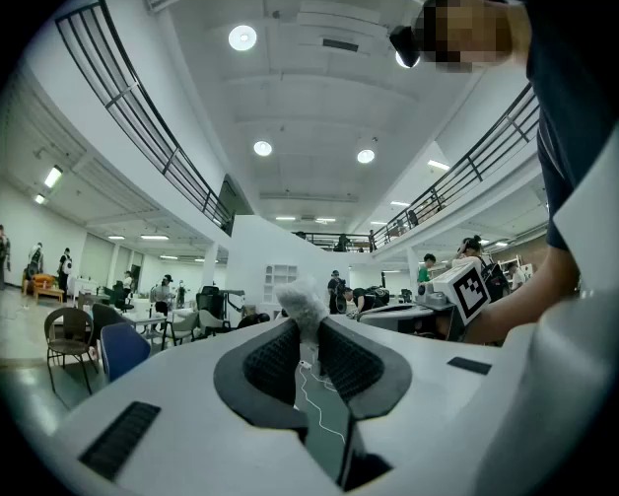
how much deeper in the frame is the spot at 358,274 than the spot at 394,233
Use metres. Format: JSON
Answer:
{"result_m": 1.1}
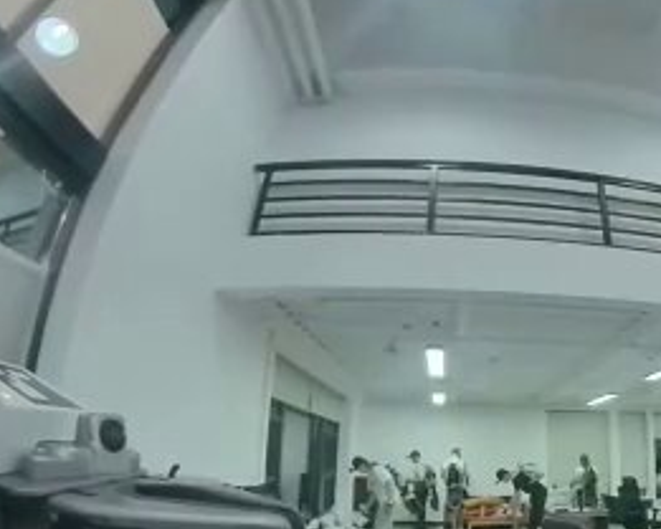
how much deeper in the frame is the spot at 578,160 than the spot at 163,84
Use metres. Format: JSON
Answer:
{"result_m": 0.8}
